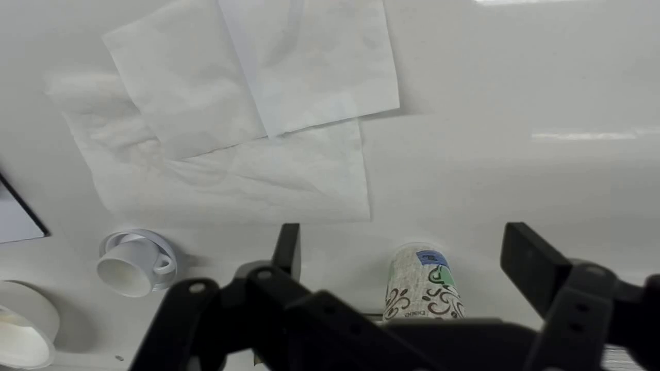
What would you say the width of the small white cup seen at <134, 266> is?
66 mm
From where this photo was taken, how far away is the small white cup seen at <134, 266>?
391 mm
